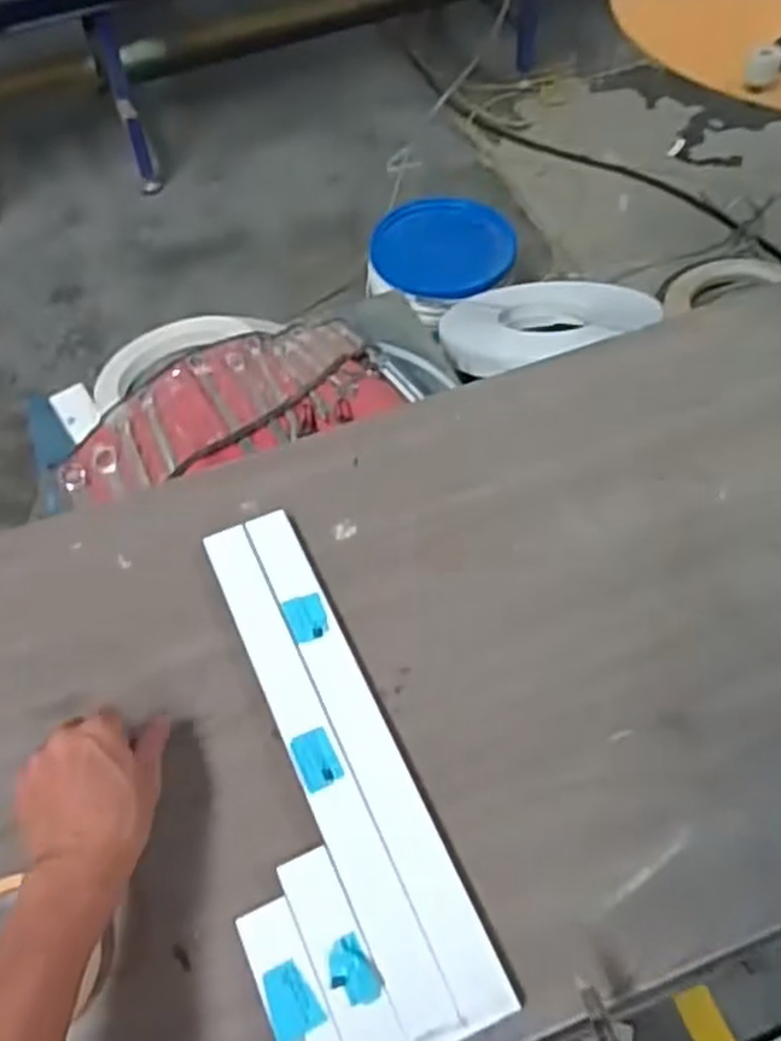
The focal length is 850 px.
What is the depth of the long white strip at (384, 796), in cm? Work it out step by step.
Opposite edges: (270, 516), (495, 1021)
True span ~ 39.2 cm
Apparent span = sqrt((495 - 270)**2 + (1021 - 516)**2) = 553 px
Depth = focal length * true span / apparent span = 850 * 39.2 / 553 = 60.3 cm
